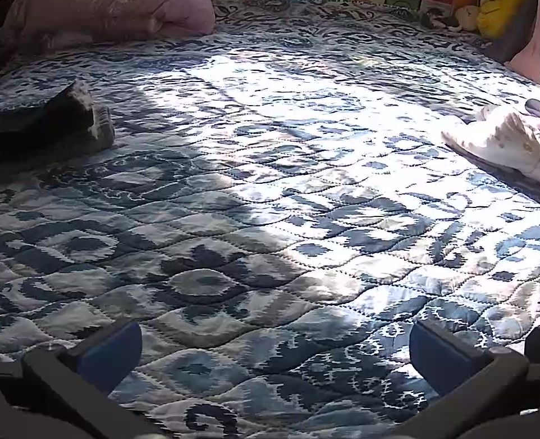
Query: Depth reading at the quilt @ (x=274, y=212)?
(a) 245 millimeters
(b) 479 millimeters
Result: (b) 479 millimeters
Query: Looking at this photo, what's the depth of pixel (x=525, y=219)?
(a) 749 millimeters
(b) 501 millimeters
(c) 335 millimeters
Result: (b) 501 millimeters
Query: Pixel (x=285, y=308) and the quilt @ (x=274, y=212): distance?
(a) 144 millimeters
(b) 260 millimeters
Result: (a) 144 millimeters
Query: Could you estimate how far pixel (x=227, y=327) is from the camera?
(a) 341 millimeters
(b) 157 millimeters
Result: (a) 341 millimeters
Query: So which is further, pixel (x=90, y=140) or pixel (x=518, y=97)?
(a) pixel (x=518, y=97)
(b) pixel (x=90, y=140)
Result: (a) pixel (x=518, y=97)
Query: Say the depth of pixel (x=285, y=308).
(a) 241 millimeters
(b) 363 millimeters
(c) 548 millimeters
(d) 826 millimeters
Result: (b) 363 millimeters
